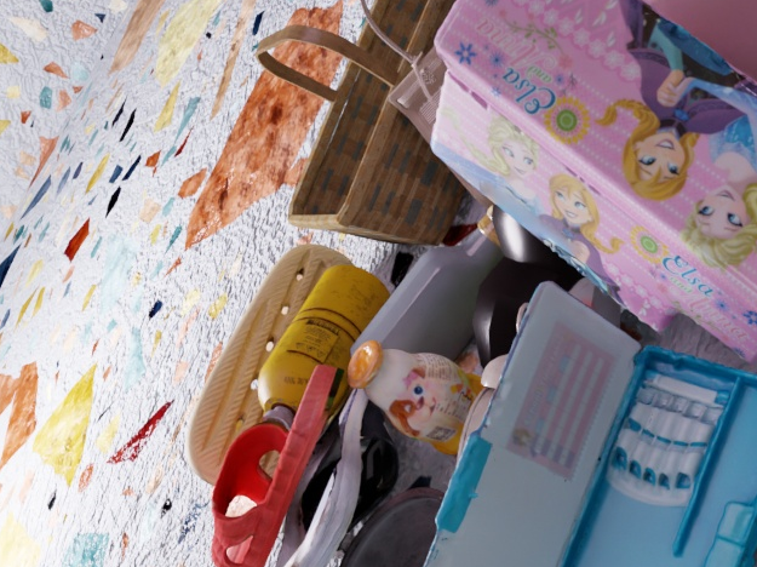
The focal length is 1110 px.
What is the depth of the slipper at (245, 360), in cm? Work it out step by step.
Edge pixels: (321, 244), (191, 468)
Physical size across the view ~ 23.4 cm
Apparent size = sqrt((321 - 191)**2 + (468 - 244)**2) = 259 px
Distance from the camera = focal length * physical size / apparent size = 1110 * 23.4 / 259 = 100.3 cm
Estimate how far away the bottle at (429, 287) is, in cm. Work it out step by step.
Edge pixels: (482, 231), (396, 349)
Physical size across the view ~ 11.2 cm
Apparent size = sqrt((482 - 396)**2 + (349 - 231)**2) = 146 px
Distance from the camera = focal length * physical size / apparent size = 1110 * 11.2 / 146 = 85.2 cm
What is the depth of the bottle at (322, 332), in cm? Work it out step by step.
Edge pixels: (345, 263), (270, 414)
Physical size across the view ~ 13.9 cm
Apparent size = sqrt((345 - 270)**2 + (414 - 263)**2) = 169 px
Distance from the camera = focal length * physical size / apparent size = 1110 * 13.9 / 169 = 91.3 cm
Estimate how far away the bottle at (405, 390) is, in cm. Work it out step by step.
Edge pixels: (349, 360), (467, 416)
Physical size across the view ~ 9.2 cm
Apparent size = sqrt((467 - 349)**2 + (416 - 360)**2) = 131 px
Distance from the camera = focal length * physical size / apparent size = 1110 * 9.2 / 131 = 78.0 cm
